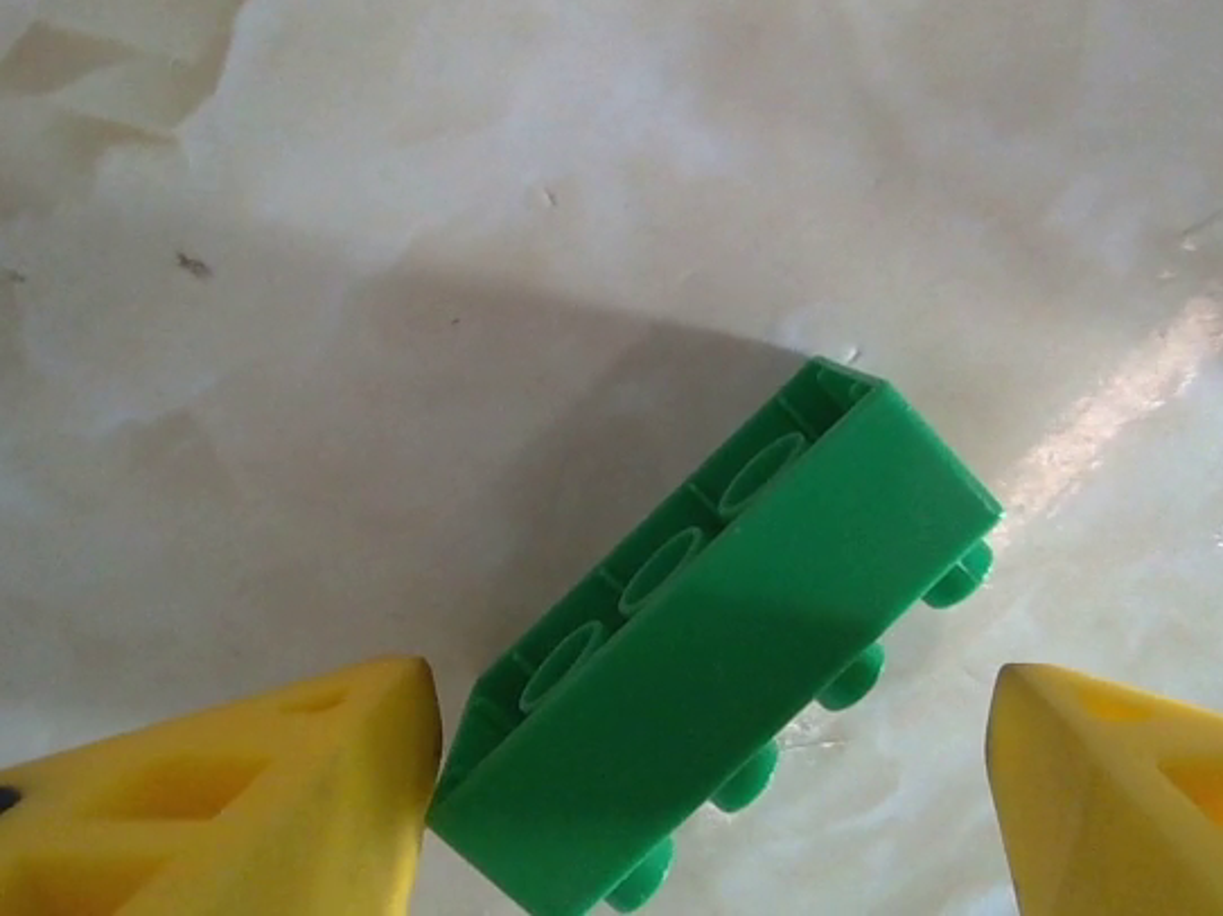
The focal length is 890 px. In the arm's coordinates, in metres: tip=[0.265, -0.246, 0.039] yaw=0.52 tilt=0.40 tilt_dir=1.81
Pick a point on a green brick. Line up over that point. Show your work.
Green brick: at (711, 657)
Going straight down, the gripper lands at: (714, 705)
Gap right in the picture ~ -0.001 m
Gap up in the picture ~ 0.008 m
Picture right, in the arm's axes = (cos(yaw), sin(yaw)) = (cos(0.52), sin(0.52)) = (0.868, 0.497)
Picture up, in the arm's axes = (-sin(yaw), cos(yaw)) = (-0.497, 0.868)
Move = gap right * picture right + gap up * picture up = -0.001 * (0.868, 0.497) + 0.008 * (-0.497, 0.868) = (-0.005, 0.006) m
Target = tip + move = (0.265, -0.246) + (-0.005, 0.006) = (0.260, -0.240) m
Length of the move = sqrt((-0.005)**2 + 0.006**2) = 0.008 m
Lined up already (within 0.02 m)? 0.008 < 0.02, so yes
